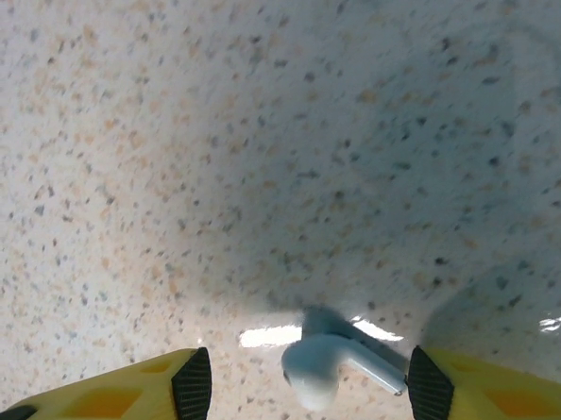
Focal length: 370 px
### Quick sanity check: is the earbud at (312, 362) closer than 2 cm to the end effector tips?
yes

